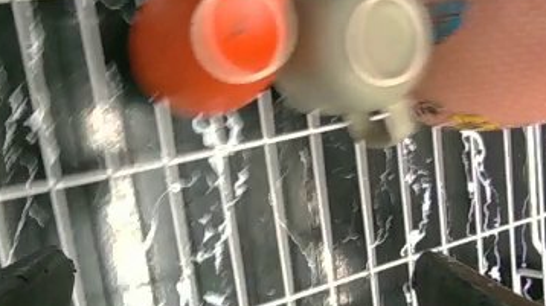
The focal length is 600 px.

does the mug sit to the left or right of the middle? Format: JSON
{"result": "right"}

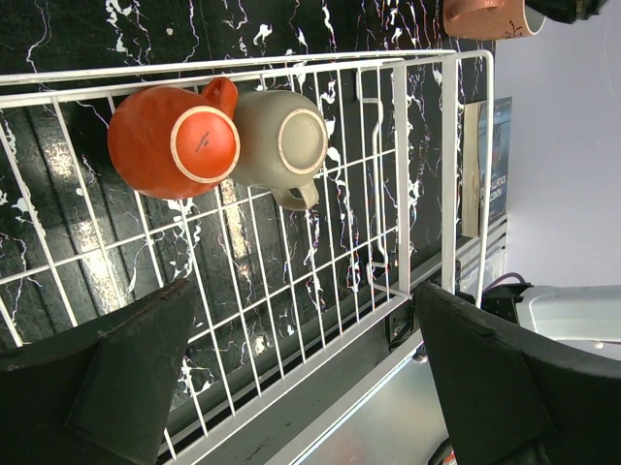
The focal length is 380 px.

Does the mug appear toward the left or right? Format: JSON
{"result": "left"}

